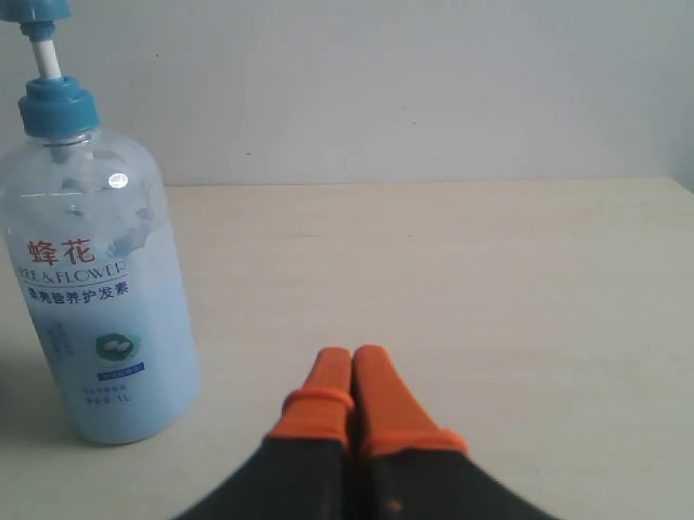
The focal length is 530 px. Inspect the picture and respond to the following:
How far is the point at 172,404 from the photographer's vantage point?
0.356 m

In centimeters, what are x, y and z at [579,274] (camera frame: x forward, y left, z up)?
(51.8, -22.6, -3.3)

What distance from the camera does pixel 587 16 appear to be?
603 mm

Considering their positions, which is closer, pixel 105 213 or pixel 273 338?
pixel 105 213

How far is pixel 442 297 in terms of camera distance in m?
0.486

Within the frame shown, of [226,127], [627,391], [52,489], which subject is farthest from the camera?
[226,127]

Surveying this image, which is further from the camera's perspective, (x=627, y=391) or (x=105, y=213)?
(x=627, y=391)

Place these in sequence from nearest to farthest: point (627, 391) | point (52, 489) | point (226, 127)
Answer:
1. point (52, 489)
2. point (627, 391)
3. point (226, 127)

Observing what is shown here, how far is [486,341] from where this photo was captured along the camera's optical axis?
43.3 cm

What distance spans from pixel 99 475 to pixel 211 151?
439 mm

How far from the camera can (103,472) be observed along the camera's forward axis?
0.333 metres

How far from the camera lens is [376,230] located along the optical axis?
599 mm

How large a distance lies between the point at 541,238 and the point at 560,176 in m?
0.169

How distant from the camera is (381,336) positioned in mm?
440

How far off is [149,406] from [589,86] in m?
0.592

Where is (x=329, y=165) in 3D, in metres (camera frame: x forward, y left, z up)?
(0.697, 0.021, 0.098)

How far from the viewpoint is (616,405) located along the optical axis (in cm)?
37.5

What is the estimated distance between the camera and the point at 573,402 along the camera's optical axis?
1.240 ft

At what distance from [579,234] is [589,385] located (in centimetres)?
23.6

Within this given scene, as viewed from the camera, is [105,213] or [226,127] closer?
[105,213]

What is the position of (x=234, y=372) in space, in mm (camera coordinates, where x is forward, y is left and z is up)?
(407, 84, -100)

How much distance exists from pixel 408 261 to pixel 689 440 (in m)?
0.271

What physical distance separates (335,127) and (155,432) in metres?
0.428
